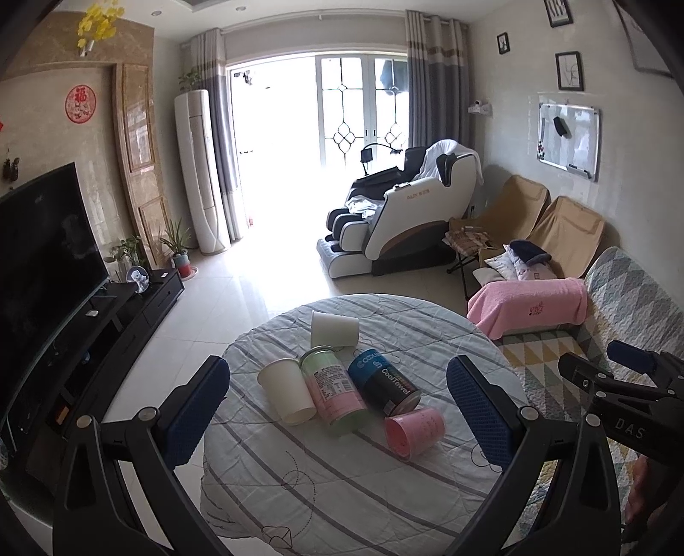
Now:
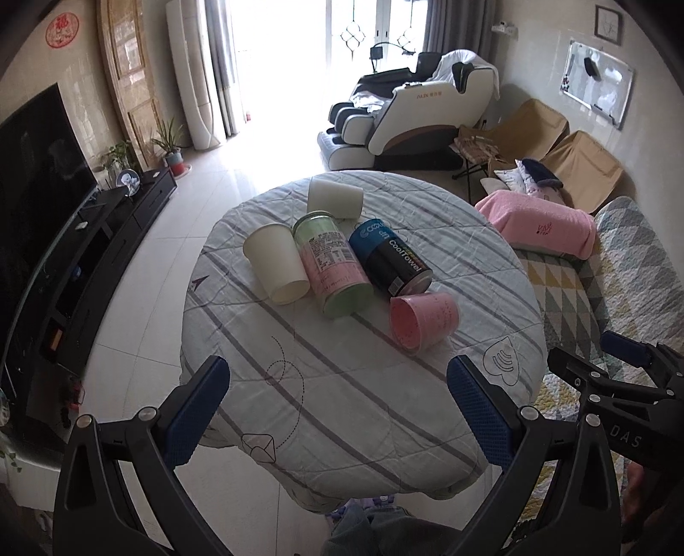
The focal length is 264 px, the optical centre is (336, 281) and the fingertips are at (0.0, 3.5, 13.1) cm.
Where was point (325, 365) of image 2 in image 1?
[332, 473]
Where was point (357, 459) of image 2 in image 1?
[362, 543]
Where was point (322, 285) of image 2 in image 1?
[327, 412]
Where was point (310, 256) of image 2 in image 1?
[315, 387]
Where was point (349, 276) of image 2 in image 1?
[349, 405]
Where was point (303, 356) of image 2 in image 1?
[313, 467]
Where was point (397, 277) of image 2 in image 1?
[390, 400]
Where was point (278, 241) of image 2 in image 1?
[287, 375]
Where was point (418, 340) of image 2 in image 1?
[409, 450]
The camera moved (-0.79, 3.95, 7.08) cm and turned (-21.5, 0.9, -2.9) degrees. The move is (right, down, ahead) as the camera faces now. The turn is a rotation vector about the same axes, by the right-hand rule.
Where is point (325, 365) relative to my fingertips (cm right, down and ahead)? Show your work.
In image 1: (332, 473)
Lens distortion: too large to triangulate
Depth by eye ~ 29.2 cm
Right of the camera ~ -1.2 cm
Down from the camera ~ 9.6 cm
From the fingertips = (right, down, depth) - fingertips = (-1.2, 9.6, 29.2) - (0.0, 3.5, 13.1) = (-1.2, 6.1, 16.1) cm
Is that point where the fingertips would close? no
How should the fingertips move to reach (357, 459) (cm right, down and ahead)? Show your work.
In image 1: (362, 543)
Lens distortion: too large to triangulate
Depth by eye ~ 22.7 cm
Right of the camera ~ 2.2 cm
Down from the camera ~ 18.4 cm
From the fingertips = (right, down, depth) - fingertips = (2.2, 18.4, 22.7) - (0.0, 3.5, 13.1) = (2.2, 14.9, 9.6) cm
Is that point where the fingertips would close? no
